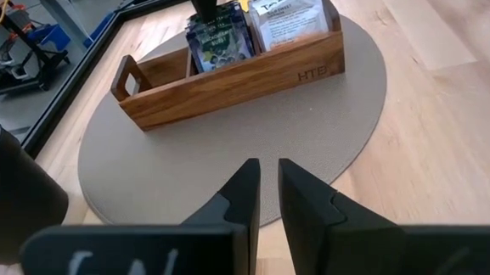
Question: The tray at (224, 76), relative to the gripper: left side or right side?
Answer: left

Question: How far ahead along the tool axis is the tray at (224, 76) from the TCP (millimeters)?
Answer: 184

